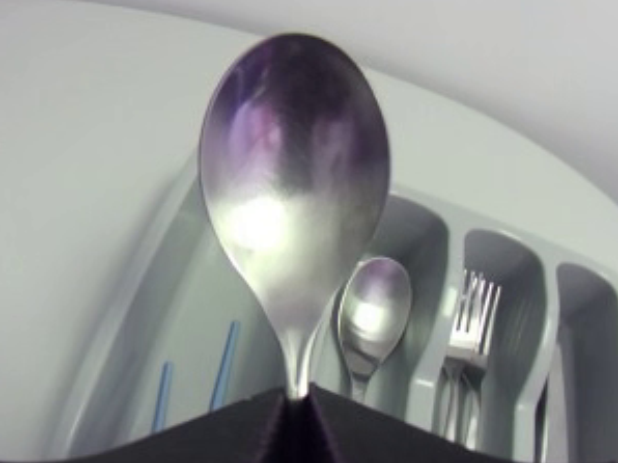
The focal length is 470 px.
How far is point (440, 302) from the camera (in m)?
0.237
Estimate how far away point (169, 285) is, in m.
0.240
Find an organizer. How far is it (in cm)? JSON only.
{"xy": [558, 389], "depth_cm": 26.9}
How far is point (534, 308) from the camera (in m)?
0.250
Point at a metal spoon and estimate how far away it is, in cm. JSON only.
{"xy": [295, 150], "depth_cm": 9.4}
